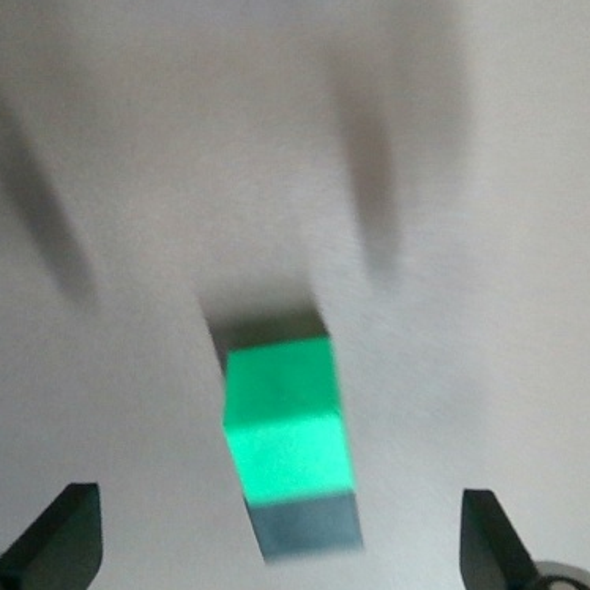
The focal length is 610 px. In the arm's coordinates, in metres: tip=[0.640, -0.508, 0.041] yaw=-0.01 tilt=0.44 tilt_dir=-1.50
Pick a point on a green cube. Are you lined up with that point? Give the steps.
Green cube: at (286, 434)
Spot straight below the gripper: (282, 504)
Gap right in the picture ≈ 0.003 m
Gap up in the picture ≈ 0.027 m
Picture right, in the arm's axes = (cos(yaw), sin(yaw)) = (cos(-0.01), sin(-0.01)) = (1.000, -0.010)
Picture up, in the arm's axes = (-sin(yaw), cos(yaw)) = (0.010, 1.000)
Move = gap right · picture right + gap up · picture up = 0.003 · (1.000, -0.010) + 0.027 · (0.010, 1.000) = (0.003, 0.027) m
New position = tip + move = (0.640, -0.508) + (0.003, 0.027) = (0.643, -0.481) m
Length of the move = √(0.003² + 0.027²) = 0.027 m
Lined up (within 0.02 m)? 0.027 ≥ 0.02, so no
